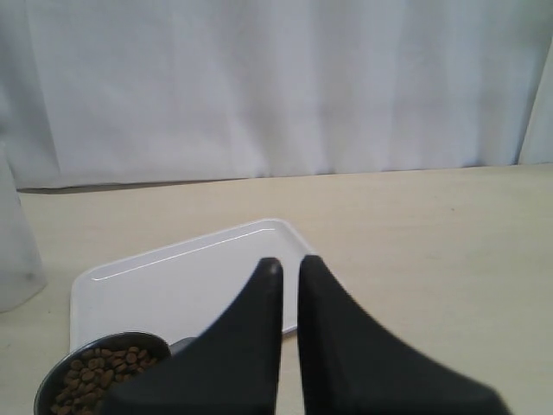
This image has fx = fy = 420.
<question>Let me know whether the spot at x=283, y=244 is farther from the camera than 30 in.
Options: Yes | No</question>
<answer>No</answer>
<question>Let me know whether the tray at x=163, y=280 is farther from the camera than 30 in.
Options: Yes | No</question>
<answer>No</answer>
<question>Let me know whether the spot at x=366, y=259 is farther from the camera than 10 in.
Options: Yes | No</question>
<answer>Yes</answer>
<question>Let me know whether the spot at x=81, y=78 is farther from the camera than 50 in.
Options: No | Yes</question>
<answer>No</answer>
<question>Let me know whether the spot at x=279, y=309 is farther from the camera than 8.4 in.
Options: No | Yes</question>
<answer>No</answer>
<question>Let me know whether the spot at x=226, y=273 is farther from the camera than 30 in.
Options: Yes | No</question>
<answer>No</answer>
